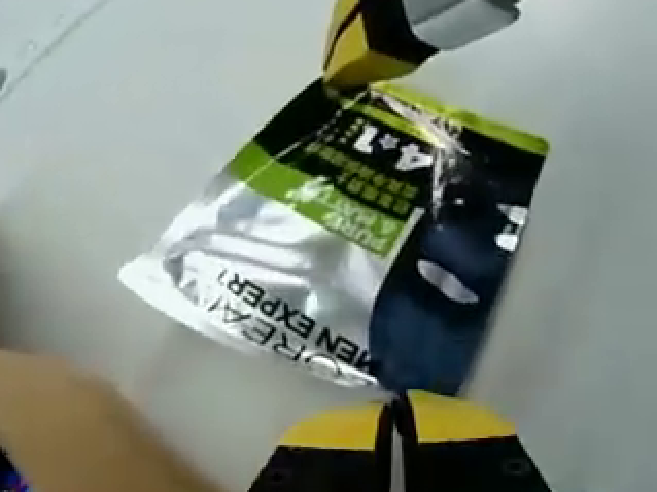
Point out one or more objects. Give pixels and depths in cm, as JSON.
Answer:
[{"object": "bench", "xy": [635, 243], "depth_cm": 16.3}, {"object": "pouch", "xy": [361, 231], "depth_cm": 17.1}]

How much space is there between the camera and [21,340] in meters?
0.180

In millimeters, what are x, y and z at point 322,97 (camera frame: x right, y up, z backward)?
(-4, 69, -198)

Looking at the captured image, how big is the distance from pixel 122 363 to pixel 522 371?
6.45 inches

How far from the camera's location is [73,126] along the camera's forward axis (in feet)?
0.745

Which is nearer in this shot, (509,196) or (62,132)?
(509,196)

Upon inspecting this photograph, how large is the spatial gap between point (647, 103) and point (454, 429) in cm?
21.9

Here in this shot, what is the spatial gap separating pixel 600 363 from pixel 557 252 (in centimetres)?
5.1

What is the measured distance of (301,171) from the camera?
0.183 meters

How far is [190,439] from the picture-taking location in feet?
0.513

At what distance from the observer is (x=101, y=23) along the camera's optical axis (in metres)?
0.266

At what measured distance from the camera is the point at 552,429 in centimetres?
14.1

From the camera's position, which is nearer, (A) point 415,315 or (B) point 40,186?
(A) point 415,315

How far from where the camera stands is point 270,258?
0.558ft

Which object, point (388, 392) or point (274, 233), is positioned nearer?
point (388, 392)

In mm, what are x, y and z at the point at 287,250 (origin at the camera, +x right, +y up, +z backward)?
(-16, -2, -170)

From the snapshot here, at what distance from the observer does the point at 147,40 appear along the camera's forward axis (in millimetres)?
249

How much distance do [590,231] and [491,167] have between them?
5.4 cm
